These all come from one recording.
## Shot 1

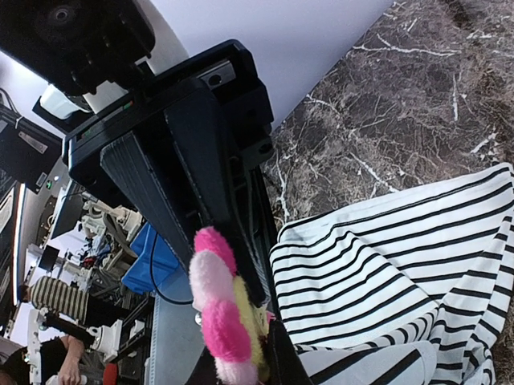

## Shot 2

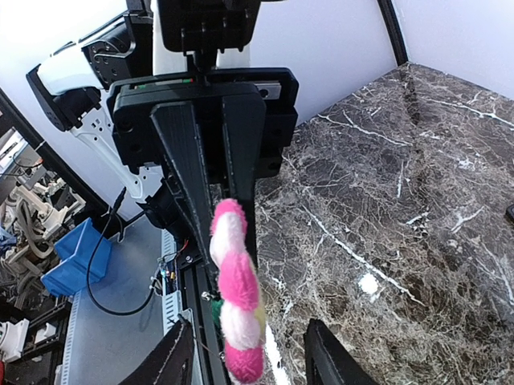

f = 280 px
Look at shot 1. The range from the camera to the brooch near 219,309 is 5.8 centimeters.
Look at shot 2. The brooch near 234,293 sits 7.1 centimeters from the camera.
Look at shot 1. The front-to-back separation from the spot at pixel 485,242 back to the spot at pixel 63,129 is 18.5 centimeters.
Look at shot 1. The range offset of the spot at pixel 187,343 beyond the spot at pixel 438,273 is 30.4 centimeters.
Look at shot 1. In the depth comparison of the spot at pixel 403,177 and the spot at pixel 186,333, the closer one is the spot at pixel 403,177.
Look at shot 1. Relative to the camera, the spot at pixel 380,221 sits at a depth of 30.8 centimeters.
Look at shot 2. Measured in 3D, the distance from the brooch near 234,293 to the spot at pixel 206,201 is 4.3 centimeters.
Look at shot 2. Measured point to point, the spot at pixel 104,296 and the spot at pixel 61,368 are 24.1 centimeters apart.
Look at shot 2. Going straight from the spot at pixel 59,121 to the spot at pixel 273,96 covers 38.8 centimeters.
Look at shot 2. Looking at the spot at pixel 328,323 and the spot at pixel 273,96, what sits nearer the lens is the spot at pixel 273,96.
